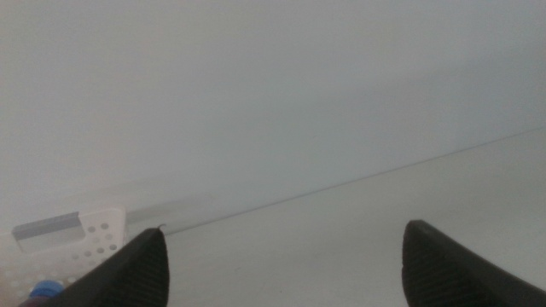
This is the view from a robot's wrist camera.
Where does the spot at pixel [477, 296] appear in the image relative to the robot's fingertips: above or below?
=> below
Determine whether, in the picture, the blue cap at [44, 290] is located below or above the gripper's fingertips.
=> below
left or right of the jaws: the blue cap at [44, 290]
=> left
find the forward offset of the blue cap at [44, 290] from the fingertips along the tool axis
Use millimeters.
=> 263 mm
